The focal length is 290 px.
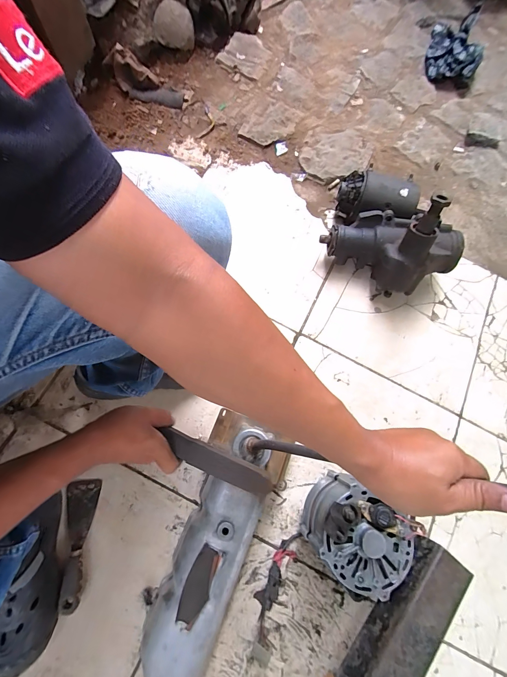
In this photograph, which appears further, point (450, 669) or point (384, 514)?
point (450, 669)

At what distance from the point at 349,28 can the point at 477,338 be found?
92.0cm

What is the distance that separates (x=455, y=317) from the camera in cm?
67.8

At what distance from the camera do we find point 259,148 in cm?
75.2

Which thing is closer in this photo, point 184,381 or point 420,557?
point 184,381

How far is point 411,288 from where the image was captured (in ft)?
2.03

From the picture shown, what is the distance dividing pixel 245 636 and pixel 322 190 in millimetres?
944

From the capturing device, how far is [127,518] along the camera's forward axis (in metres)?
0.53

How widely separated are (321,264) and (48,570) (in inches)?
30.44

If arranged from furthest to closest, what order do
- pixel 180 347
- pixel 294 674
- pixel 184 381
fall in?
pixel 294 674
pixel 184 381
pixel 180 347

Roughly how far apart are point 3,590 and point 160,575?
0.22 m

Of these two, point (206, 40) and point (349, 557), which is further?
point (206, 40)

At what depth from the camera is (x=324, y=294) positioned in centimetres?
67.9

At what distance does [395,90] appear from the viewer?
78.6cm

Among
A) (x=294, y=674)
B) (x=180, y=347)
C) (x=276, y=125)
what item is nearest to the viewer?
(x=180, y=347)

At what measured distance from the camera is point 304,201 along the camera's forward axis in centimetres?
73.5

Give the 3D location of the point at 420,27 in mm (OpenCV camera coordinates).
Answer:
(473, -884, 823)

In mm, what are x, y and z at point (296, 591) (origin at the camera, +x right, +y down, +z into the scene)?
(77, 453, 518)

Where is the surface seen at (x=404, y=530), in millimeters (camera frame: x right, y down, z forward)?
(218, 277, 418)

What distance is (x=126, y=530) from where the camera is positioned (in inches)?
20.50

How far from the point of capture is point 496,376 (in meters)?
0.64

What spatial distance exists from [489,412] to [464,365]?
0.11m

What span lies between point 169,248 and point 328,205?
0.67 meters
